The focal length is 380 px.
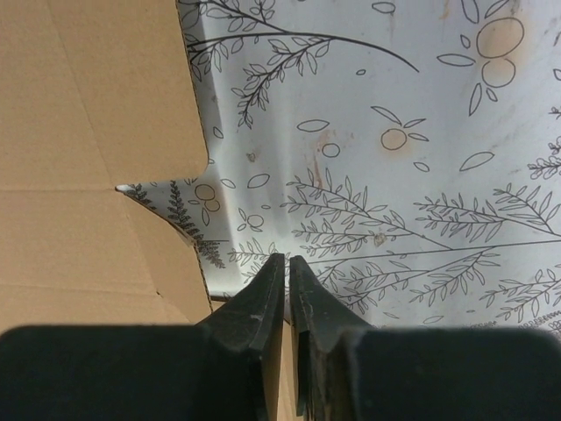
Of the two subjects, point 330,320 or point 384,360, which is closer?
point 384,360

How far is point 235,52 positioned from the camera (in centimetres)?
12.9

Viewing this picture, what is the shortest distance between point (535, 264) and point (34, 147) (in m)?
0.213

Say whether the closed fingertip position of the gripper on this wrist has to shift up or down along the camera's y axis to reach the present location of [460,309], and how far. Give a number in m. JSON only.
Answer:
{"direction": "down", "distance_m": 0.023}

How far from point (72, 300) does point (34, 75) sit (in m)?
0.122

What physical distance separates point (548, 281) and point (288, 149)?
115 millimetres

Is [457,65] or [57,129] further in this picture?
[57,129]

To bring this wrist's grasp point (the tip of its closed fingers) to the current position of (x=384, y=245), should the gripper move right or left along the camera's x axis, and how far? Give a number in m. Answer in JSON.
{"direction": "right", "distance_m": 0.040}

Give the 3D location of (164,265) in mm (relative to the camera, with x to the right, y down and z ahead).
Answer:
(-56, 26, 183)

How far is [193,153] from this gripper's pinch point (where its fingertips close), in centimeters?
5.6

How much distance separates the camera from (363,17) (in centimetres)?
11.6

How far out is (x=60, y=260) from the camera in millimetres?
198

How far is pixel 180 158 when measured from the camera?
15.3cm

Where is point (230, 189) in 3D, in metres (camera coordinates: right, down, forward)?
(-0.020, -0.008, 0.157)

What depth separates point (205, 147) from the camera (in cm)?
14.8

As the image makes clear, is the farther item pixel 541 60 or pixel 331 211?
pixel 331 211

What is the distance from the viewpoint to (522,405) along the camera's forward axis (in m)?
0.029

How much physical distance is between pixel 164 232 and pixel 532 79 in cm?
15.2

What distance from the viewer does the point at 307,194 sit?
150mm

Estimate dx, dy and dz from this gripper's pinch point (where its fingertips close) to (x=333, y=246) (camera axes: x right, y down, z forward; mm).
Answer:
(20, -5, 10)

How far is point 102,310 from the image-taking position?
0.211 meters

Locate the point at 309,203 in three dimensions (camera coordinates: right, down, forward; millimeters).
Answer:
(12, -3, 152)

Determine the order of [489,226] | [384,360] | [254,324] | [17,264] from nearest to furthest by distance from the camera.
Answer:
[384,360] < [254,324] < [489,226] < [17,264]

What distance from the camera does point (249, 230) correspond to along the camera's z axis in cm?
16.5

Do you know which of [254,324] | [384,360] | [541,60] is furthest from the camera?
[541,60]

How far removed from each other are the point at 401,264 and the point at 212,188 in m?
0.085

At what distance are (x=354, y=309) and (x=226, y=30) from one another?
12.7 cm
